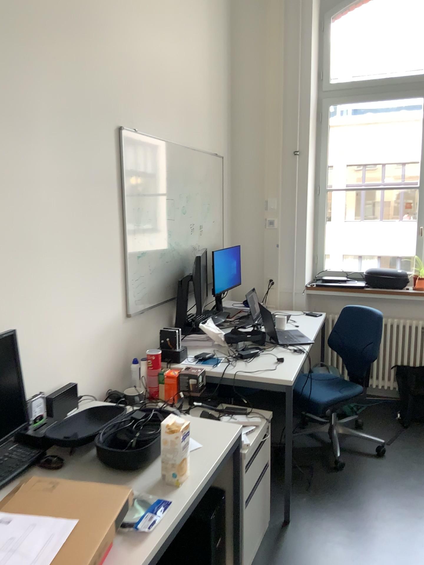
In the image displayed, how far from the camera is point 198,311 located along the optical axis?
3301 mm

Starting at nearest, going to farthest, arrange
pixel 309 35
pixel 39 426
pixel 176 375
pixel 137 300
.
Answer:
pixel 39 426
pixel 176 375
pixel 137 300
pixel 309 35

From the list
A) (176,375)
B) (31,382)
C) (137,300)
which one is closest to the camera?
(31,382)

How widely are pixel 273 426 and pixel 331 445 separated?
3.11 feet

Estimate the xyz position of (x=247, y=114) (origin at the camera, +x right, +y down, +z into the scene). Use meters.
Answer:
(0.30, -1.35, 3.93)

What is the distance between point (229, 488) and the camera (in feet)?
6.50

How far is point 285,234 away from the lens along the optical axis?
3977mm

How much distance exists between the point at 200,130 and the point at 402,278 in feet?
6.54

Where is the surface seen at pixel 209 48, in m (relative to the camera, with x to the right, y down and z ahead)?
(-0.01, -1.74, 3.59)

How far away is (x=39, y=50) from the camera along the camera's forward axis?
6.18 feet

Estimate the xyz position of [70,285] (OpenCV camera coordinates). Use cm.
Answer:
(-64, 4, 214)

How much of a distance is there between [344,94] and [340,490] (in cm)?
305

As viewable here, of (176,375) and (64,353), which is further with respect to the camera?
(176,375)

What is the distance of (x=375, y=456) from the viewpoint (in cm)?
303

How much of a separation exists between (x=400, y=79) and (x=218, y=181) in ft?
5.44

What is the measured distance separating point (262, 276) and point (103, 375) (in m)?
2.04

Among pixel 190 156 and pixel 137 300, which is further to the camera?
pixel 190 156

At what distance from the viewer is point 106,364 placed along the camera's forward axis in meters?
2.47

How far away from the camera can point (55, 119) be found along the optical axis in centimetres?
199

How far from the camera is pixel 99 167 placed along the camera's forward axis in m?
2.31

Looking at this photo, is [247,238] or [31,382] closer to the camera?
[31,382]

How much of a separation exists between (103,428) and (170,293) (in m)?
1.40

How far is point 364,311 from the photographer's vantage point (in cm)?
331
